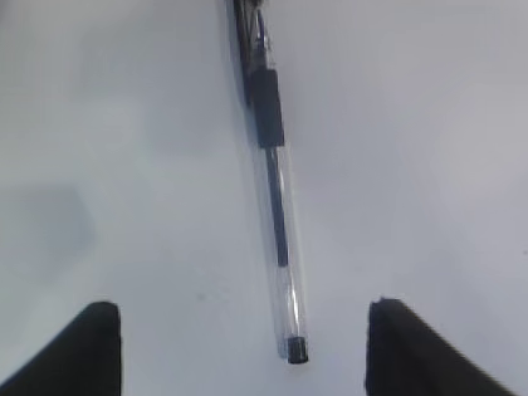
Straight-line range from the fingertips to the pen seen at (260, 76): 5.3in.
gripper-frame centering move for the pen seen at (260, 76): 0.3in to the right; 1.0in up.
